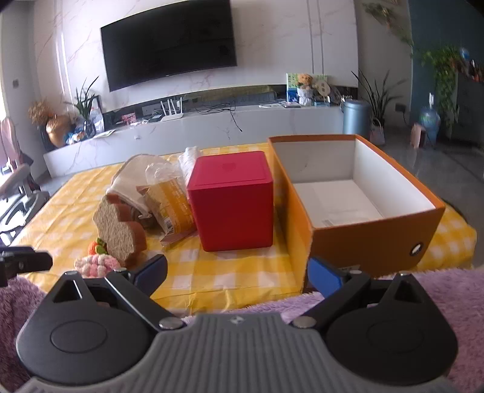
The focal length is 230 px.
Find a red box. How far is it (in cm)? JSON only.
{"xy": [233, 199], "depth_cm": 31.0}
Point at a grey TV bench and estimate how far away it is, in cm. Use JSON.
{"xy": [212, 126], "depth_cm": 180.9}
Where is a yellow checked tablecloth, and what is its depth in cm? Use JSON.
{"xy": [230, 272], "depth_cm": 32.1}
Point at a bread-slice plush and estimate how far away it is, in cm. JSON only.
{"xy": [121, 230], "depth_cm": 32.2}
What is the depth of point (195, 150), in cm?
43.7
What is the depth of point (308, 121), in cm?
179.7
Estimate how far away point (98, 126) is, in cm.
190.7
